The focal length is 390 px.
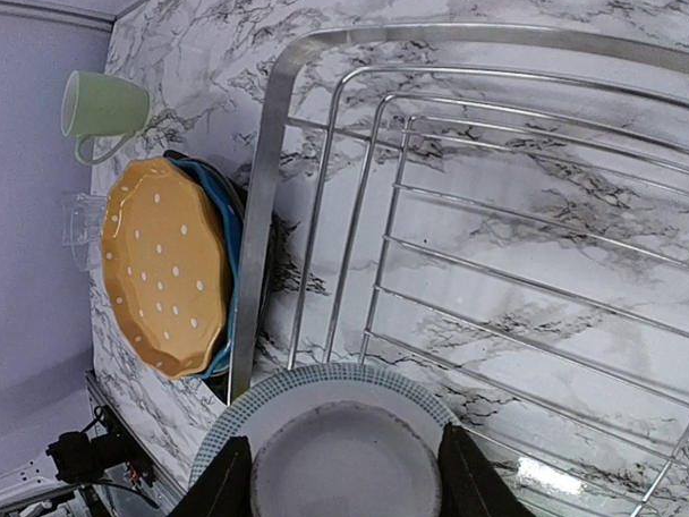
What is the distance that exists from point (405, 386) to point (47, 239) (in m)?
0.761

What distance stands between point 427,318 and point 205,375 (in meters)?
0.188

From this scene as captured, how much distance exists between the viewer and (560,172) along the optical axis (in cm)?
18.3

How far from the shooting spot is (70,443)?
0.496 metres

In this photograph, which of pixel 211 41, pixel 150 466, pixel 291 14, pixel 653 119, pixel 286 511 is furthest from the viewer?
pixel 150 466

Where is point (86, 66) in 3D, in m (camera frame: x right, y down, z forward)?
(-0.490, -0.367, 0.570)

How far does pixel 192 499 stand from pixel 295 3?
0.336m

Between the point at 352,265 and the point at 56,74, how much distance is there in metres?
0.687

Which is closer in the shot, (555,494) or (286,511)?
(286,511)

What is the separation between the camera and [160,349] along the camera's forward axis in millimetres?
340

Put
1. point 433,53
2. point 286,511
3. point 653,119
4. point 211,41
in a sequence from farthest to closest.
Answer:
1. point 211,41
2. point 433,53
3. point 653,119
4. point 286,511

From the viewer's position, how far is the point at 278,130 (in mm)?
154

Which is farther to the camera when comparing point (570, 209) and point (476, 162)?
point (476, 162)

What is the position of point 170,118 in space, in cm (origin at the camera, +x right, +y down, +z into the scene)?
(-19.8, -16.0, 39.7)

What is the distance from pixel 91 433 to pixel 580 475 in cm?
92.8

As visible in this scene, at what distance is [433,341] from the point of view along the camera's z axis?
0.772ft

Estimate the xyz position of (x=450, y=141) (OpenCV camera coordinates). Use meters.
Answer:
(0.063, -0.069, 0.218)

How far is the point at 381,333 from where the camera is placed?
258mm

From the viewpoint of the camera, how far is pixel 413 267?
0.240 metres

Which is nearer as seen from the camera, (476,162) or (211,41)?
(476,162)

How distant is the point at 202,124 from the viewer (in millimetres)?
360

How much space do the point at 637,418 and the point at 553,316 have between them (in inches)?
3.16

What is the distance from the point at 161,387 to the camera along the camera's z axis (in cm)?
46.7
